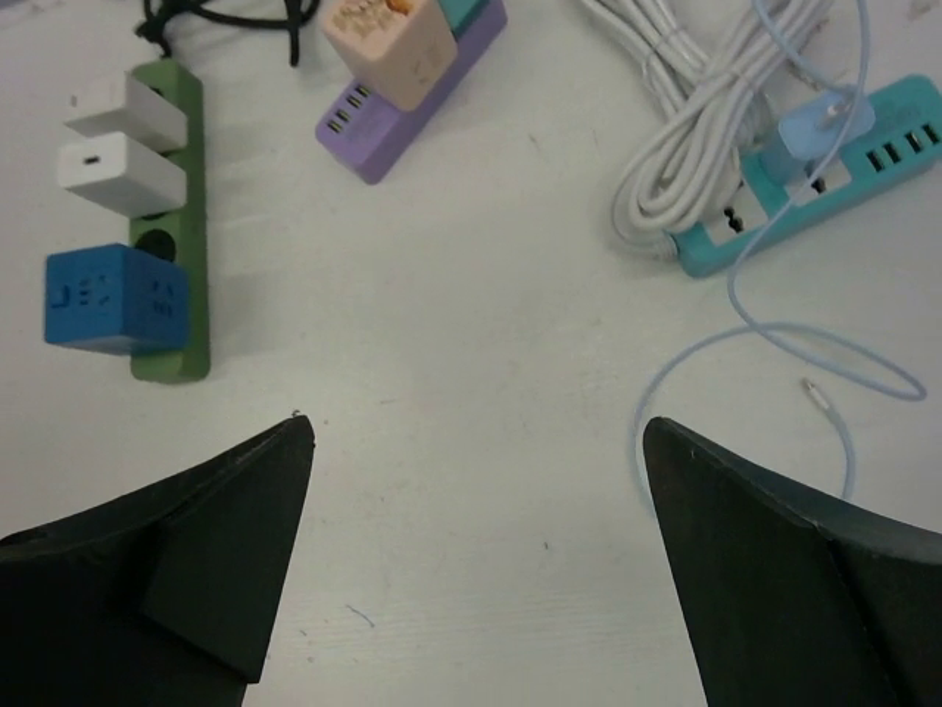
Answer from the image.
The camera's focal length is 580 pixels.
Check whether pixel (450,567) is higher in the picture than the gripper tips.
No.

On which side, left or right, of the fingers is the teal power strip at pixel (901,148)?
For the teal power strip at pixel (901,148), it's right.

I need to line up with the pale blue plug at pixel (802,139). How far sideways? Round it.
My estimate is 16cm to the right.

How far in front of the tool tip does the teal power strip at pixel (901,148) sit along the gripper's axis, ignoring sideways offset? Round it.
Around 21cm forward.

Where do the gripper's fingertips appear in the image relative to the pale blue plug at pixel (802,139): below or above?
In the image, the gripper's fingertips are below the pale blue plug at pixel (802,139).

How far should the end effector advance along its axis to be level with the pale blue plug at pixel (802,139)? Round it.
19cm from the fingertips.

